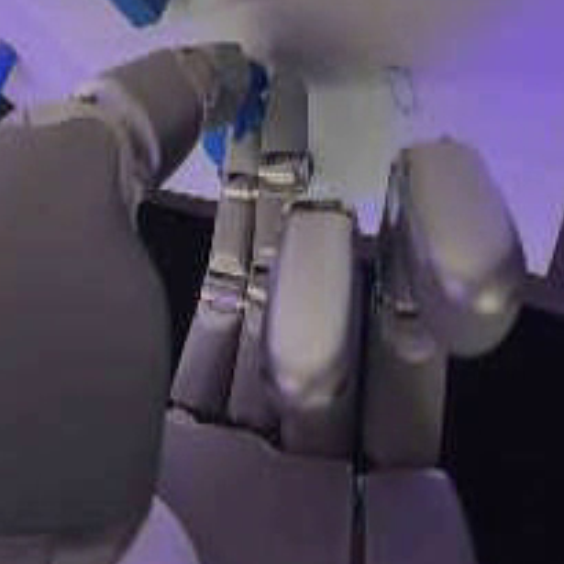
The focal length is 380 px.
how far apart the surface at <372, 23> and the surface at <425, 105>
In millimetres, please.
Around 33 millimetres.
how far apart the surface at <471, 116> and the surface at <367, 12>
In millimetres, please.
Around 48 millimetres.
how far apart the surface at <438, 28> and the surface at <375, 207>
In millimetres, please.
Around 107 millimetres.
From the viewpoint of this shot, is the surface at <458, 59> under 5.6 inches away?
Yes.
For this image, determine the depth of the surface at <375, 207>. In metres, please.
Around 0.198 metres.
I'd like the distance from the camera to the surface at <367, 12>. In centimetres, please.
Around 9.7 centimetres.
